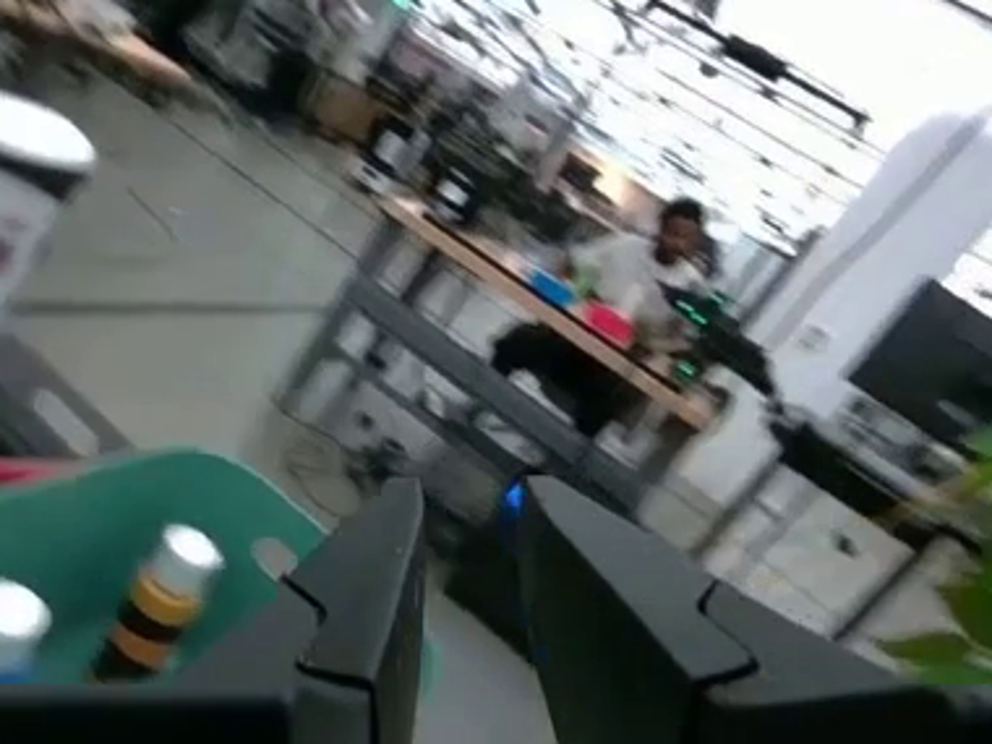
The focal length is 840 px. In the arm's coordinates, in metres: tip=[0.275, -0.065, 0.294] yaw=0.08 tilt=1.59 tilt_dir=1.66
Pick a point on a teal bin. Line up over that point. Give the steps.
Teal bin: pixel (69, 541)
Going straight down, the gripper lands: below the image
Error right in the image: about -0.068 m
Error up in the image: about 0.254 m
Image right, in the arm's axes = (cos(yaw), sin(yaw)) = (cos(0.08), sin(0.08)) = (0.997, 0.080)
Image up, in the arm's axes = (-sin(yaw), cos(yaw)) = (-0.080, 0.997)
Move = error right * image right + error up * image up = -0.068 * (0.997, 0.080) + 0.254 * (-0.080, 0.997) = (-0.088, 0.248) m
Target = tip + move = (0.275, -0.065) + (-0.088, 0.248) = (0.187, 0.183) m
Distance to move = sqrt((-0.088)^2 + 0.248^2) = 0.263 m
Lined up before the move (within 0.02 m)? 0.263 >= 0.02, so no
